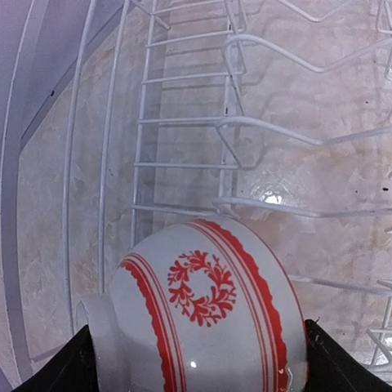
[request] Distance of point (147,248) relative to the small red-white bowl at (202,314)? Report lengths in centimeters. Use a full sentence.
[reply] The straight-line distance between the small red-white bowl at (202,314) and point (147,248) is 2.8 cm.
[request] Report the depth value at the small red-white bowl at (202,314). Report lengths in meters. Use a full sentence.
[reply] In this image, the depth of the small red-white bowl at (202,314) is roughly 0.074 m.
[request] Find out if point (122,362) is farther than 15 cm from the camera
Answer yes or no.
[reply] no
